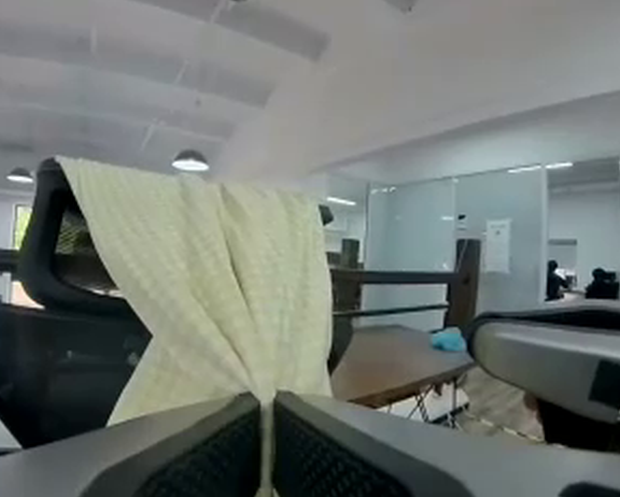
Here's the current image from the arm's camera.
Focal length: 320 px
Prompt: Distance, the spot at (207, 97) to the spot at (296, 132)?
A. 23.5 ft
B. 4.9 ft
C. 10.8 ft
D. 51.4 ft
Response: B

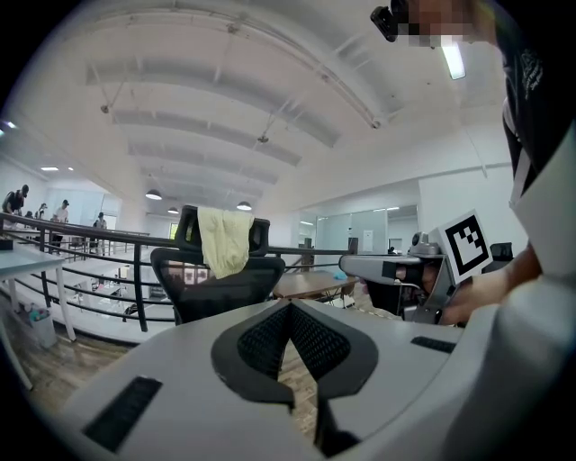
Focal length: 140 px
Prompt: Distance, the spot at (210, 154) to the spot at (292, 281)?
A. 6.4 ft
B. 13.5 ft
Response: B

